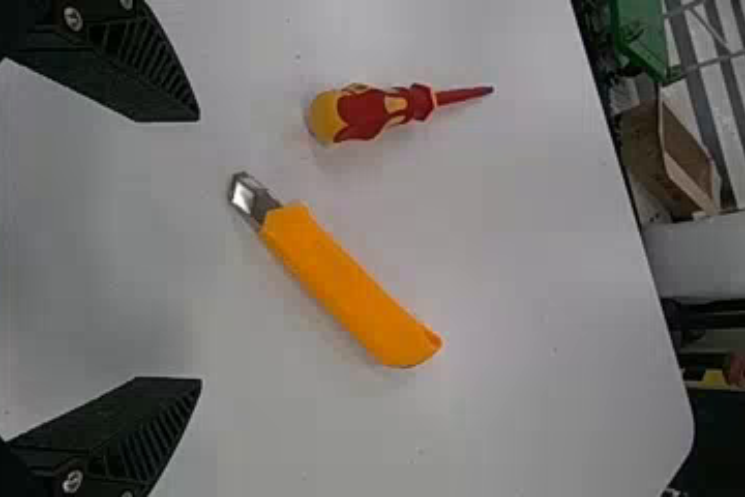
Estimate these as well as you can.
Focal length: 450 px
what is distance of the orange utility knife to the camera 10 in or so.
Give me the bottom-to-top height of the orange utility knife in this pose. It's 1 in tall.
